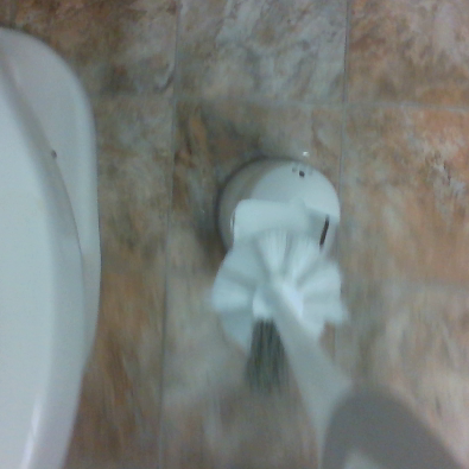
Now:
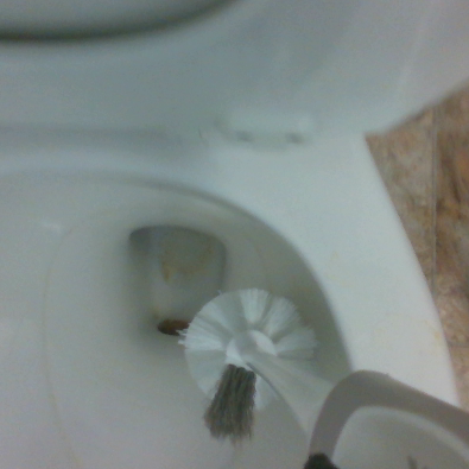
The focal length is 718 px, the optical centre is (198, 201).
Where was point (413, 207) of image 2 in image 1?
[156, 158]
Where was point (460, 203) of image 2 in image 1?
[191, 155]
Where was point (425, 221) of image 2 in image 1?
[165, 169]
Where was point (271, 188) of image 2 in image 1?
out of view
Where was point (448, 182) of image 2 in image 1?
[183, 139]
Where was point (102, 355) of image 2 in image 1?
out of view
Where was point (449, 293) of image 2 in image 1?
[180, 225]
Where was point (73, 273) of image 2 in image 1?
out of view
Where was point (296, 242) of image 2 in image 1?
out of view
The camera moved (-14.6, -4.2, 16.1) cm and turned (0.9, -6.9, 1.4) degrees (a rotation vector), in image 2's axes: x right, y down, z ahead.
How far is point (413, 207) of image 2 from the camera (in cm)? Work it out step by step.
Match in image 1: (156, 158)
Lens distortion: small
Corrected for the turn = (156, 158) rotated by (-0.9, 6.9, -1.4) degrees = (242, 169)
Disparity in x = 242 - 413 = -171 px
Pixels from centre = 242 - 198 = 44 px
Depth = (focal length · move right - pixels from centre · move ahead) / disparity = (718 · (-14.6) - 44 · 16.1) / (-171) = (-10482.8 - 708.4) / (-171) = -11191.2 / (-171) = 65.4 cm
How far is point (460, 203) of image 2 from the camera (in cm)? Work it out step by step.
Match in image 1: (191, 155)
Lens distortion: small
Corrected for the turn = (191, 155) rotated by (-0.9, 6.9, -1.4) degrees = (277, 165)
Disparity in x = 277 - 460 = -183 px
Pixels from centre = 277 - 198 = 79 px
Depth = (focal length · move right - pixels from centre · move ahead) / disparity = (718 · (-14.6) - 79 · 16.1) / (-183) = (-10482.8 - 1271.9) / (-183) = -11754.7 / (-183) = 64.2 cm
